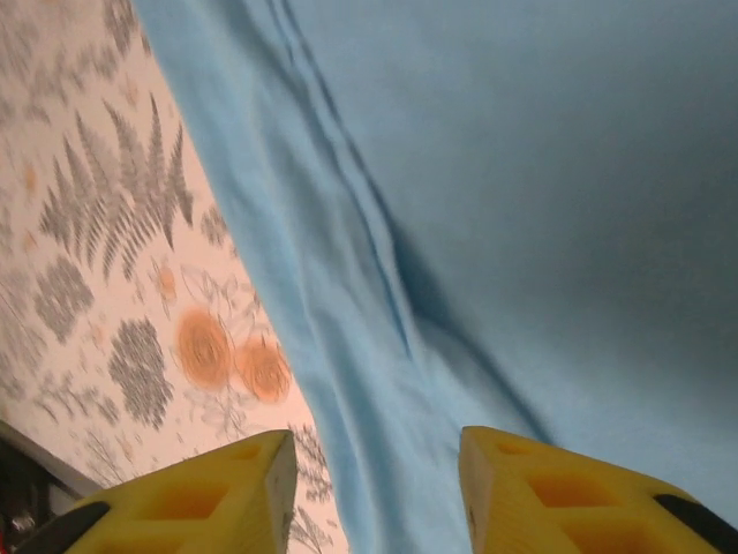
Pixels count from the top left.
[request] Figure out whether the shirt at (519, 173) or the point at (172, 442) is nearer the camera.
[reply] shirt at (519, 173)
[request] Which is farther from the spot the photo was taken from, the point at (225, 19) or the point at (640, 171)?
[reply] point at (225, 19)
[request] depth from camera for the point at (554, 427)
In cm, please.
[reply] 13.9
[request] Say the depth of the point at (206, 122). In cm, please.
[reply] 19.9
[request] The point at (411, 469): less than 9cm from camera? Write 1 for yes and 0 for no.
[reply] 0
